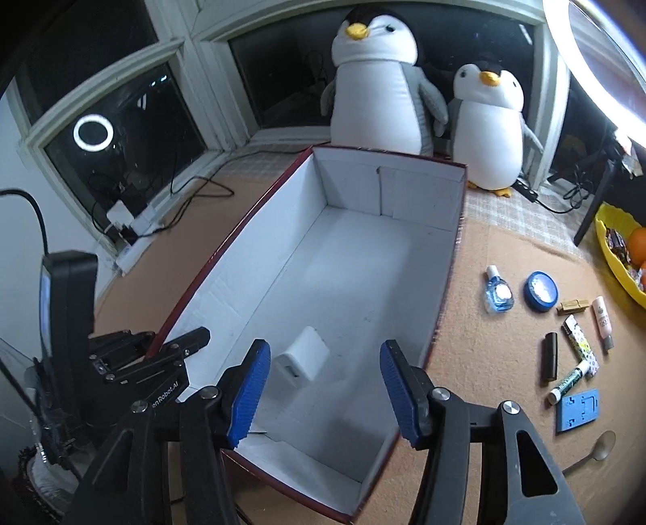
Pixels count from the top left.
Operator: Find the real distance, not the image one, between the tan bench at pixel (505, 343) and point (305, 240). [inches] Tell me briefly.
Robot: roughly 10.8 in
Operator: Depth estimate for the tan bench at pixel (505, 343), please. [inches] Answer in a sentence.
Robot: It's 8.0 in away.
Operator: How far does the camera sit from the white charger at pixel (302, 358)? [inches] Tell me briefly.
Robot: Close to 8.3 in.
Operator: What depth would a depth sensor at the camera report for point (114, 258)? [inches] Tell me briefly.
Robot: About 15.4 in from the camera.
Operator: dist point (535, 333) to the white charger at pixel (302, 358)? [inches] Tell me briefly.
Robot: Roughly 10.0 in.
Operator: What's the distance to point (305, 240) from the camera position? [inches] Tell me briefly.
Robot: 13.0 in, roughly.
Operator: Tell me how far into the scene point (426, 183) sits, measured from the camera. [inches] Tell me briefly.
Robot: Looks like 10.0 in.
